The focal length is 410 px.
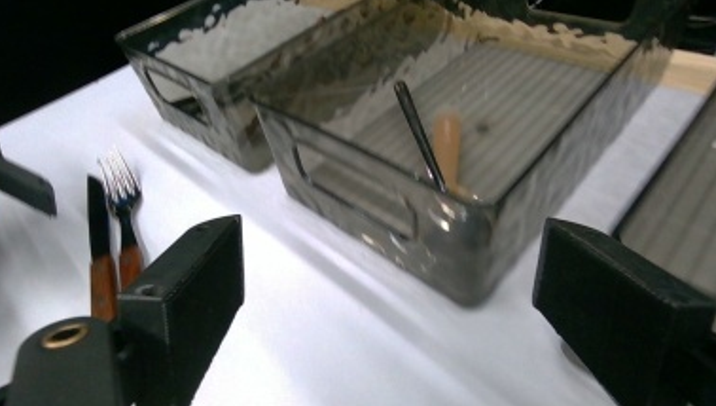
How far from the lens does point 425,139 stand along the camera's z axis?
10.80 inches

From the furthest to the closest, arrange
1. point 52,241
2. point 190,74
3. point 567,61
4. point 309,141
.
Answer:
point 567,61
point 52,241
point 190,74
point 309,141

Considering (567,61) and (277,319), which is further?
(567,61)

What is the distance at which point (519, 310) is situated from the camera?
20.0 centimetres

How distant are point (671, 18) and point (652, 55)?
2.0 cm

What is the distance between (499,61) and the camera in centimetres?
36.0

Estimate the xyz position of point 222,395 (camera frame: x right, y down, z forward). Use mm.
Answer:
(-64, 91, 192)

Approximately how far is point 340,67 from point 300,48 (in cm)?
3.0

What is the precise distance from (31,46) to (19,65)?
25 mm

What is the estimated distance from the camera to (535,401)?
0.563ft

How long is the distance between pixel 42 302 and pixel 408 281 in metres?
0.23

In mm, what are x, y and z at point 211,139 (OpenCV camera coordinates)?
(-114, -49, 319)

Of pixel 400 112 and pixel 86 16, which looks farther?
pixel 86 16

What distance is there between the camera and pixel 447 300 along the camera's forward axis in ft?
0.69

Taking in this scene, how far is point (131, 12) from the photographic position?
51.2cm

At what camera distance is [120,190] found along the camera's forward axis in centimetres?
31.0

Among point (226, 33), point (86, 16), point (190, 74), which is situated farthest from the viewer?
point (86, 16)

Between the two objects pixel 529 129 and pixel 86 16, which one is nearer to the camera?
pixel 529 129

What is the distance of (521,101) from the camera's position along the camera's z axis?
31.6 cm

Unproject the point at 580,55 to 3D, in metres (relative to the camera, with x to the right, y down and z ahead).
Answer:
(0.180, -0.119, 0.337)

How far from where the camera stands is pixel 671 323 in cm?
6.3

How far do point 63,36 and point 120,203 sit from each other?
0.31 metres

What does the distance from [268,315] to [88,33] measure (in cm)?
46.5
